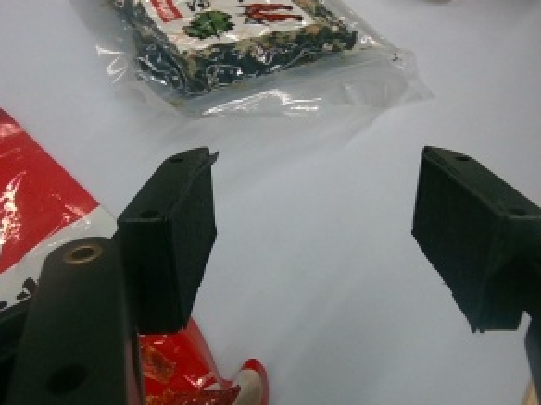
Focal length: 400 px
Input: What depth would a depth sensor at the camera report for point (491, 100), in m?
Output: 0.259
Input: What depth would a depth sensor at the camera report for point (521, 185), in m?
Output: 0.217
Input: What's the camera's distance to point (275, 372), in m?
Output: 0.152
